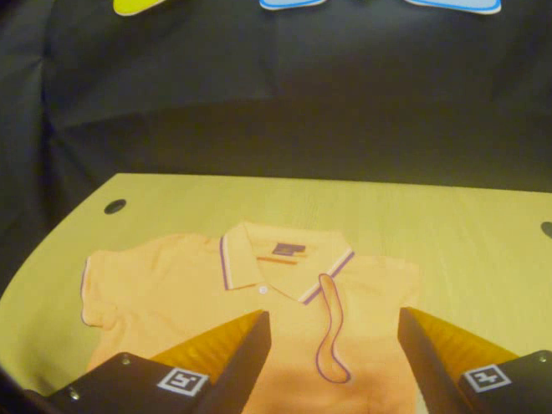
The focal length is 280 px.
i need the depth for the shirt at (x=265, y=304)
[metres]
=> About 0.276 m from the camera.
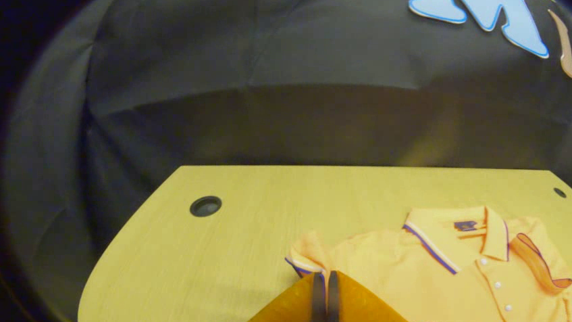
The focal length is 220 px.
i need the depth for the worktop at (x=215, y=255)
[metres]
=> About 0.225 m from the camera.
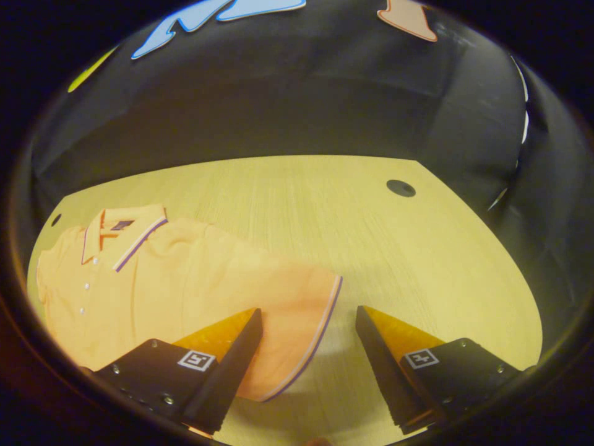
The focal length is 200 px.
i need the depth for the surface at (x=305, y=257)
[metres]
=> About 0.190 m from the camera.
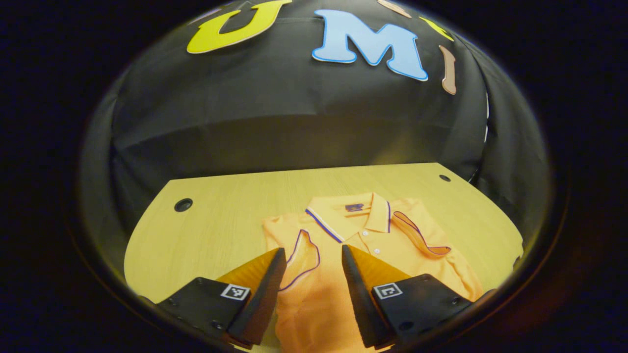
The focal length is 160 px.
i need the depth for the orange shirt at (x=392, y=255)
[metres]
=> About 0.207 m from the camera.
